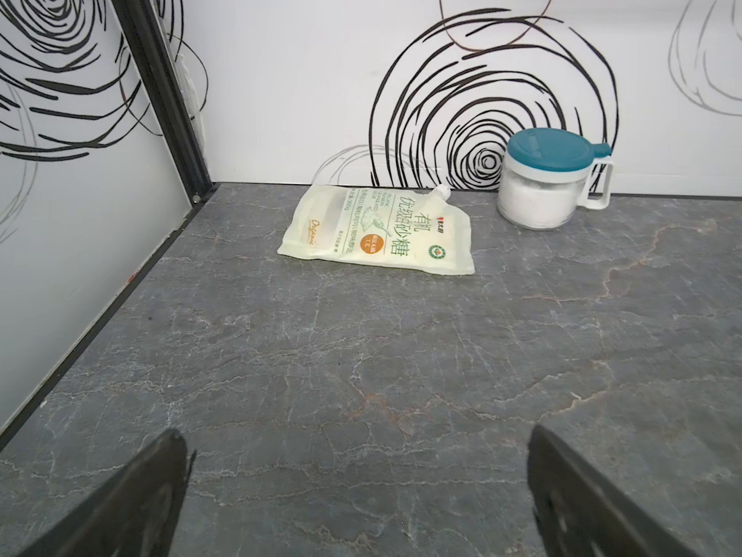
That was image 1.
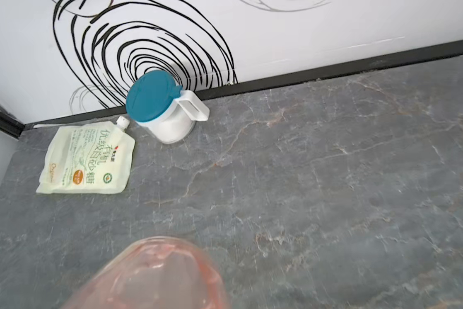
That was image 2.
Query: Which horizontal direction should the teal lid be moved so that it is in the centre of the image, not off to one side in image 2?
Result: right
